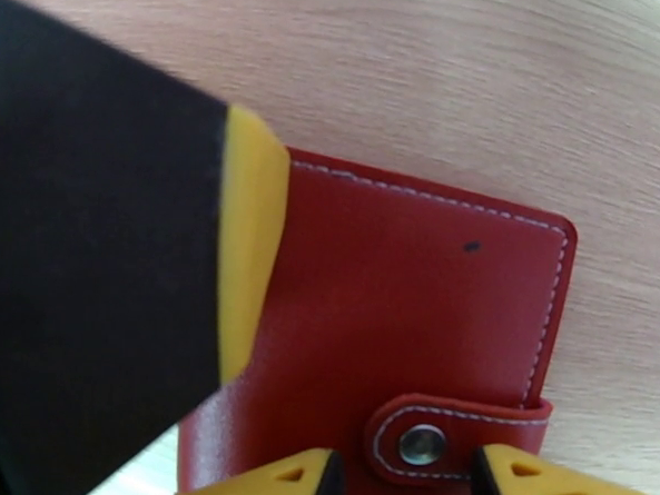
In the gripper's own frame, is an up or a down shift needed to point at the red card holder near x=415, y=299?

up

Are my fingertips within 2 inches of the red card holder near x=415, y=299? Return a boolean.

true

